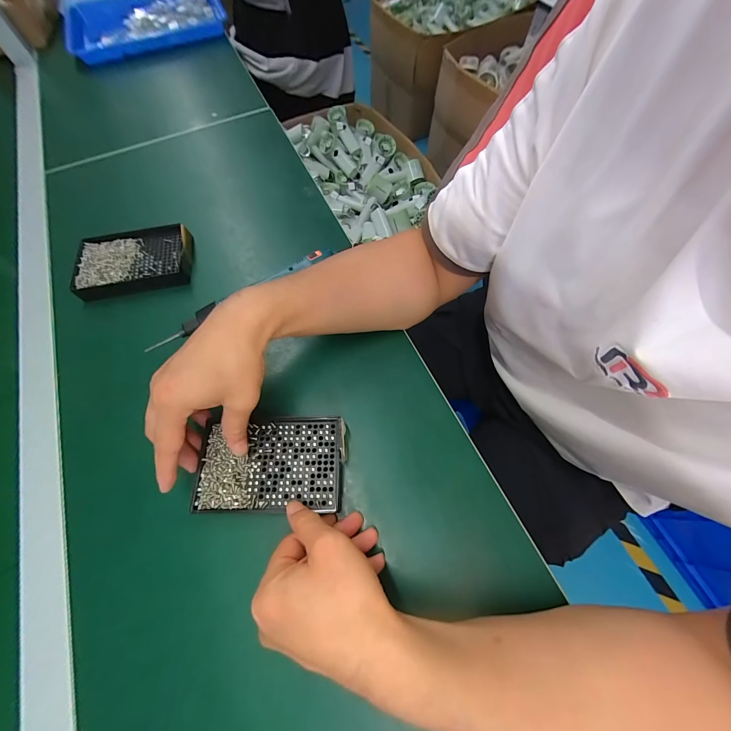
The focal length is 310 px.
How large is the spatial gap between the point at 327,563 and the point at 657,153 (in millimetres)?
311

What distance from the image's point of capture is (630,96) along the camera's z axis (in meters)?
0.160

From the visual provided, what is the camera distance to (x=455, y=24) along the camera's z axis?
56.95 inches

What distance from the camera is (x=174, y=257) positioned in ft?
1.357

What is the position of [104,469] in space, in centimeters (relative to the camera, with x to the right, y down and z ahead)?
(-26.4, 10.5, 31.2)

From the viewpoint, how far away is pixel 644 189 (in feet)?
0.580

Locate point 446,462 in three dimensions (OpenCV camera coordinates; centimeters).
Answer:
(8.2, 9.8, 31.1)

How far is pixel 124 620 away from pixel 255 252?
0.417 meters

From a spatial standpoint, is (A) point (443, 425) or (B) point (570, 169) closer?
(B) point (570, 169)

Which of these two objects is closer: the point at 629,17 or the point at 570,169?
the point at 629,17

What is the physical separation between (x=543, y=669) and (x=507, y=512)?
112 mm

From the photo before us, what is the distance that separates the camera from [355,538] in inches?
10.89

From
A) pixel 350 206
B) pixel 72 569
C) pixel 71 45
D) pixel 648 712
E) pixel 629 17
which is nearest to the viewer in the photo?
pixel 629 17

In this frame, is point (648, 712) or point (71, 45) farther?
point (71, 45)

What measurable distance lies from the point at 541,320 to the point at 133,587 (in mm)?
452

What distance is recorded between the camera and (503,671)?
0.190 m

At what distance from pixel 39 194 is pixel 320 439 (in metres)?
0.613

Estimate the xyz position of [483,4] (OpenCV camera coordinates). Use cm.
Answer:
(55.1, -168.4, 143.8)

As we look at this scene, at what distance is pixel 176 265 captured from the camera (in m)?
0.409

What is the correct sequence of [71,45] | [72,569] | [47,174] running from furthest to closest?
[71,45] → [47,174] → [72,569]

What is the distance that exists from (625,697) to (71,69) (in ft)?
4.061

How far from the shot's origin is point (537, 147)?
0.199 meters

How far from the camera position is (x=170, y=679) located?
256mm
